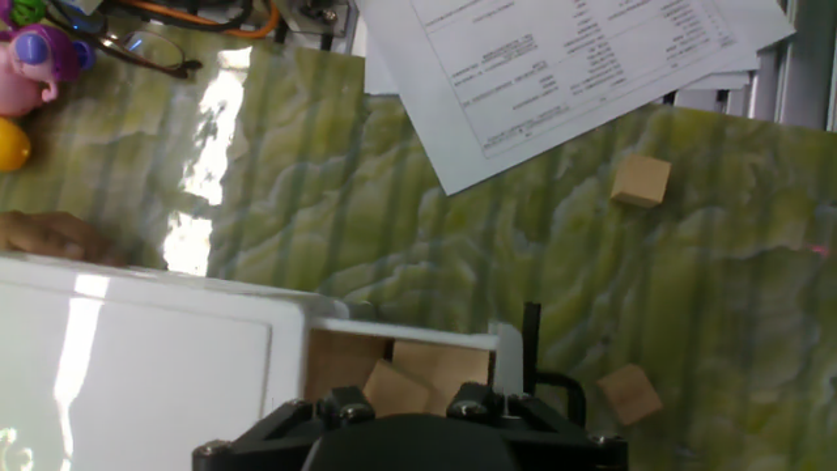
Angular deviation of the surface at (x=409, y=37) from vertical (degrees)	90 degrees
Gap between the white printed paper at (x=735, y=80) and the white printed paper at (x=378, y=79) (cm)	22.2 centimetres
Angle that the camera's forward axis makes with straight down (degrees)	8 degrees
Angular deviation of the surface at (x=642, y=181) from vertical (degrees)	85 degrees
